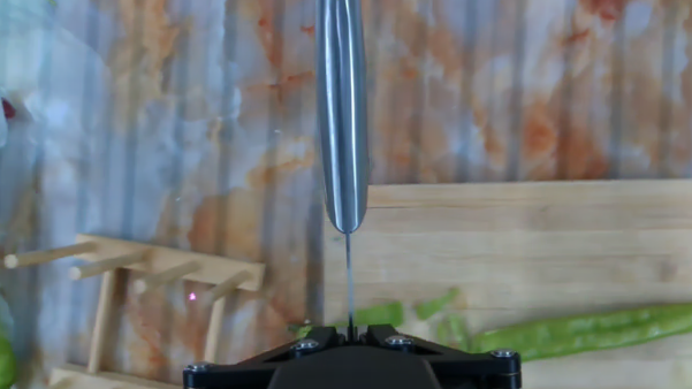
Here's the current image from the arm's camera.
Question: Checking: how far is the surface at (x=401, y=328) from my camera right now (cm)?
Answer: Approximately 41 cm.

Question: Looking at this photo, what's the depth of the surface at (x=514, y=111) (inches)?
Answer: 17 in from the camera.

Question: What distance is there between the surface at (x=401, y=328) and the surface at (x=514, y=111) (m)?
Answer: Around 0.20 m.

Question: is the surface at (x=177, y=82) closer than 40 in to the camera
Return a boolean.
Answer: True

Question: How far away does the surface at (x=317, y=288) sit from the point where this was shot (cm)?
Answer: Looks like 44 cm.

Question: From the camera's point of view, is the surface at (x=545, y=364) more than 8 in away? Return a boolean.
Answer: True

